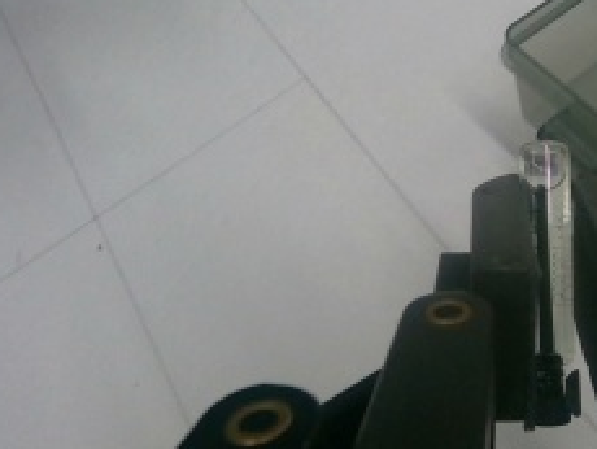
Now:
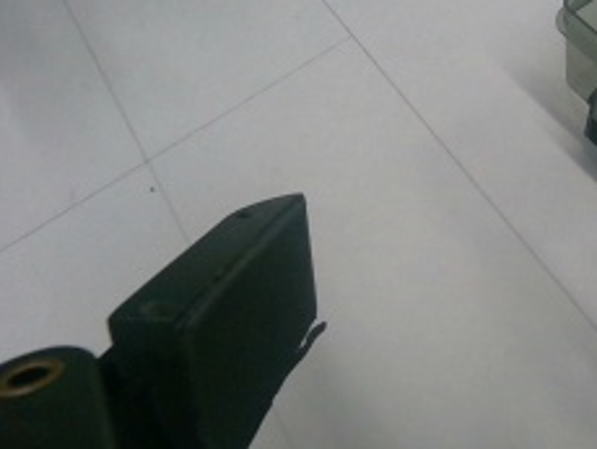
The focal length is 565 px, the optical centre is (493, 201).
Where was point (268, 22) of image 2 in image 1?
[222, 68]
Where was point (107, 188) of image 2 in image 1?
[55, 247]
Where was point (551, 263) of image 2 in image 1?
hidden
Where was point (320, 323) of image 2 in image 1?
hidden
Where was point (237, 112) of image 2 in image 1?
[188, 163]
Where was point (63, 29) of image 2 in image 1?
[19, 85]
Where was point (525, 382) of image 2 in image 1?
hidden
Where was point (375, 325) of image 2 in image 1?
[323, 385]
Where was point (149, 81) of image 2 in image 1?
[101, 134]
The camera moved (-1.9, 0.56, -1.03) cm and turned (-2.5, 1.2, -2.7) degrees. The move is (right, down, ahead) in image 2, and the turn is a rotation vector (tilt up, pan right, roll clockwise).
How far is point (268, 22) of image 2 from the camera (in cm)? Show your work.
Same point in image 1: (222, 68)
Lens distortion: small
With the camera's turn undone = (222, 68) rotated by (2.5, -1.2, 2.7) degrees = (211, 27)
Disparity in x = 211 − 268 = -57 px
Pixels from centre = 211 − 493 = -282 px
Depth = (focal length × move right − pixels from centre × move ahead) ÷ disparity = (565 × (-1.9) − (-282) × (-1.03)) ÷ (-57) = (-1073.5 − 290.46) ÷ (-57) = -1363.96 ÷ (-57) = 23.9 cm
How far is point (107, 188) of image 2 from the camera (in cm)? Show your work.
Same point in image 1: (55, 247)
Lens distortion: small
With the camera's turn undone = (55, 247) rotated by (2.5, -1.2, 2.7) degrees = (35, 202)
Disparity in x = 35 − 107 = -72 px
Pixels from centre = 35 − 493 = -458 px
Depth = (focal length × move right − pixels from centre × move ahead) ÷ disparity = (565 × (-1.9) − (-458) × (-1.03)) ÷ (-72) = (-1073.5 − 471.74) ÷ (-72) = -1545.24 ÷ (-72) = 21.5 cm
